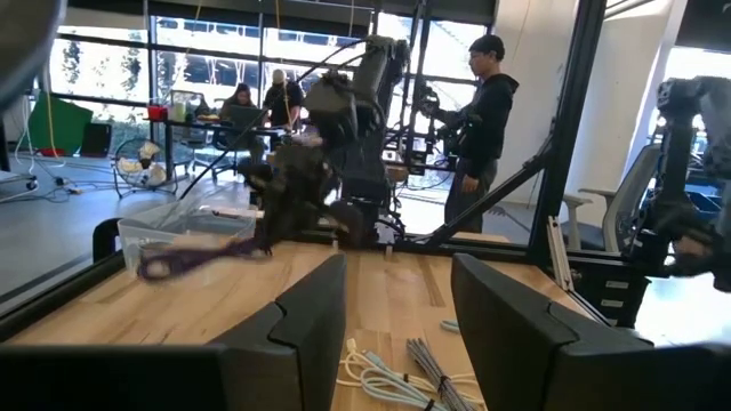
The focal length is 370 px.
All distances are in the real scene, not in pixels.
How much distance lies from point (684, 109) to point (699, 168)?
0.372 feet

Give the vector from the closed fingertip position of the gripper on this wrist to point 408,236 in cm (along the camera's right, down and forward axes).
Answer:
(7.5, 3.9, 67.0)

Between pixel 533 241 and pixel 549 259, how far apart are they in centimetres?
4.6

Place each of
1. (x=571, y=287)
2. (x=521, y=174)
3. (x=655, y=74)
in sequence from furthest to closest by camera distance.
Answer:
1. (x=655, y=74)
2. (x=521, y=174)
3. (x=571, y=287)

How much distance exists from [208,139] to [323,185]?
140.72 inches

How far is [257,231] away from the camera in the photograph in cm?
49.6

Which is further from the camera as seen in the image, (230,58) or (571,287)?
(230,58)

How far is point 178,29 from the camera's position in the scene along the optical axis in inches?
146.88

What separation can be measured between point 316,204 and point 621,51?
4.199 m

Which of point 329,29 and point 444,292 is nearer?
point 444,292

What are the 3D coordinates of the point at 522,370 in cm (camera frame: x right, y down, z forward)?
(2.8, 3.0, 6.7)

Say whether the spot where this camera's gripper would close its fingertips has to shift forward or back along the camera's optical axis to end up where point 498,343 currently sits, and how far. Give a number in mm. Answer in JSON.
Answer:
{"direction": "back", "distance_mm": 33}

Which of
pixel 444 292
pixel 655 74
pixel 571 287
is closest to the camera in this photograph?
pixel 444 292

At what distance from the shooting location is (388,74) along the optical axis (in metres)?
0.671

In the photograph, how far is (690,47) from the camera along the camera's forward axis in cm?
351.9

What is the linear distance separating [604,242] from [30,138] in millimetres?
4710

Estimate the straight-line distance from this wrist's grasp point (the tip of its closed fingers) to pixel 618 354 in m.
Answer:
0.067

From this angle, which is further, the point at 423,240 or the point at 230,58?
the point at 230,58

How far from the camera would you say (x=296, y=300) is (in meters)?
0.075

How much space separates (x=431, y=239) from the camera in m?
0.756

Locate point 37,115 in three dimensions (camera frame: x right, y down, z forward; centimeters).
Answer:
(-309.6, -87.4, 342.9)

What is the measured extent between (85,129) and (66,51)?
900 mm

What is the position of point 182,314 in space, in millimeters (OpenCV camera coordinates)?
(-232, 132, 460)

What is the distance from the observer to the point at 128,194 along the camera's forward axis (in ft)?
12.024

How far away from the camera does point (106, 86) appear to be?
149.20 inches

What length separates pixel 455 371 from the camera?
1.342 ft

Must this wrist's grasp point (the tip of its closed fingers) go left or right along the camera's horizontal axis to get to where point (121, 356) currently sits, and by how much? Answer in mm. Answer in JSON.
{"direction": "left", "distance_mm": 34}
